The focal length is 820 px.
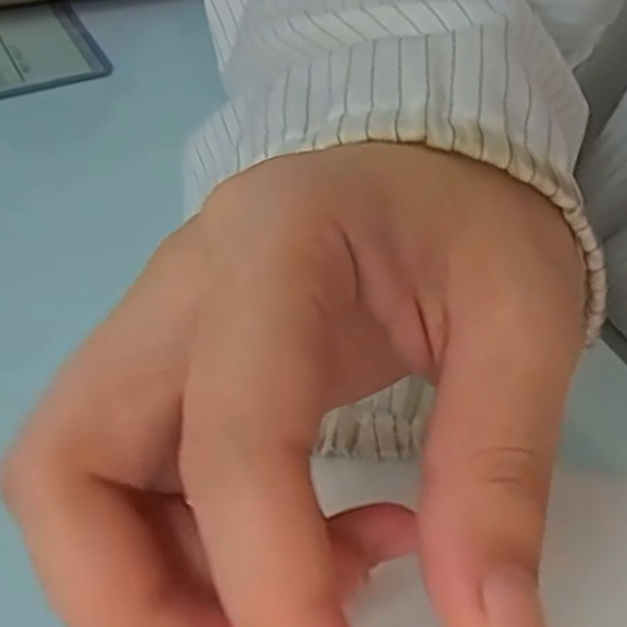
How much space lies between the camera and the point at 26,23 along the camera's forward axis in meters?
0.36

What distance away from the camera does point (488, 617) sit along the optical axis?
4.20 inches

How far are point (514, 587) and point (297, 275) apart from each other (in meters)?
0.05

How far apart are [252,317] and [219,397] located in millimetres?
13

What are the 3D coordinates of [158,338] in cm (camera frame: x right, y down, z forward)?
(-2.5, 0.4, 13.4)

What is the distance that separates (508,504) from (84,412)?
65mm

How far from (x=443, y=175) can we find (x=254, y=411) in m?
0.06

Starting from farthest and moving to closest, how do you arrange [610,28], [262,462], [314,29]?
1. [610,28]
2. [314,29]
3. [262,462]

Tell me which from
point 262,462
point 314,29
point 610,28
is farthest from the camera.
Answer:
point 610,28

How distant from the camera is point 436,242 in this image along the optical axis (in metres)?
0.14

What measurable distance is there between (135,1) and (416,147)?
285 millimetres

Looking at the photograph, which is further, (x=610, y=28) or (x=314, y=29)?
(x=610, y=28)

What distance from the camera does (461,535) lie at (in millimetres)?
114

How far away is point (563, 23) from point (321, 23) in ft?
0.34

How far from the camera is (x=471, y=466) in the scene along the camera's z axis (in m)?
0.12

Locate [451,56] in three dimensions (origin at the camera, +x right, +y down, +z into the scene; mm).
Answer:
(27, -51, 161)

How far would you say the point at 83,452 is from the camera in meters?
0.12

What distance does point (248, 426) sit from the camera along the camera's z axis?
0.361 ft

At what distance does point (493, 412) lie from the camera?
0.405 ft

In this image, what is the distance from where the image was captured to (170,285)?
0.14 metres

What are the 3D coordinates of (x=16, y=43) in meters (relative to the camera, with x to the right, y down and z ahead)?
(-0.127, -0.116, 0.350)
